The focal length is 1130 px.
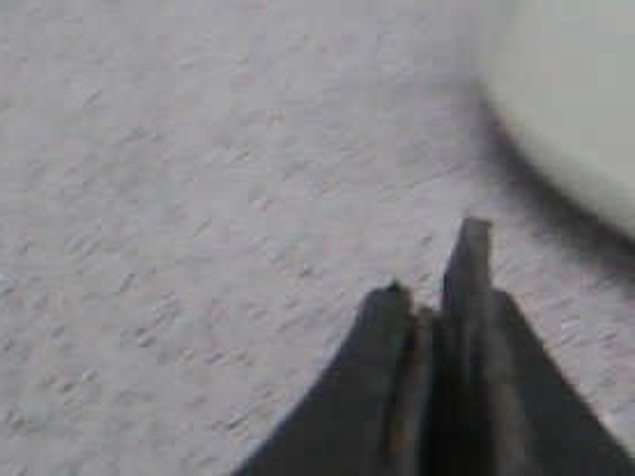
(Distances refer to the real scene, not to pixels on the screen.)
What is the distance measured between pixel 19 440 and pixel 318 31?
0.256 m

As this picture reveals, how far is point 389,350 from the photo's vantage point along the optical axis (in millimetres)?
111

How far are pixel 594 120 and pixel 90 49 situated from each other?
8.85 inches

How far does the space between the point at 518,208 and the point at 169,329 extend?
0.121 m

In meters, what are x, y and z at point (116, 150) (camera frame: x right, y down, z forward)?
(-0.066, -0.029, 0.383)

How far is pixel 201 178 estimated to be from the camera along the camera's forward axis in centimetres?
36.9

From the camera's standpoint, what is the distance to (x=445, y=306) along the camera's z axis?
131 millimetres

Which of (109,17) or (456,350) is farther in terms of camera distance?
(109,17)

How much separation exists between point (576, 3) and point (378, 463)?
238 mm

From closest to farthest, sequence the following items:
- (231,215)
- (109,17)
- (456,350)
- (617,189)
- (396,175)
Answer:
(456,350)
(617,189)
(231,215)
(396,175)
(109,17)

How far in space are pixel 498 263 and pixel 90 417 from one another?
12.4 cm

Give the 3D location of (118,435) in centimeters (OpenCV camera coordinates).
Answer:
(-4.4, 4.4, 27.1)

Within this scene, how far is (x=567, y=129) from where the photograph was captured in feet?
1.036

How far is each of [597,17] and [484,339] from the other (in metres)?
0.207

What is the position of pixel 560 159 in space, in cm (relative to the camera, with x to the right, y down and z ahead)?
(7.0, -2.2, 32.3)

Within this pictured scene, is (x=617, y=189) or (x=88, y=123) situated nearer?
(x=617, y=189)

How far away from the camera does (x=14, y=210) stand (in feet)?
1.149

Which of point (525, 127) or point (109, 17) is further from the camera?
point (109, 17)

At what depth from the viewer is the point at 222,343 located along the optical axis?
0.299 meters

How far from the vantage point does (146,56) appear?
44.8 cm

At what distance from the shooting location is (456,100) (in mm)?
426

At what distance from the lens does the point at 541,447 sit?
0.285 ft

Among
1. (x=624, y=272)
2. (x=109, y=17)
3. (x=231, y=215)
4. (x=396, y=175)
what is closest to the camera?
(x=624, y=272)
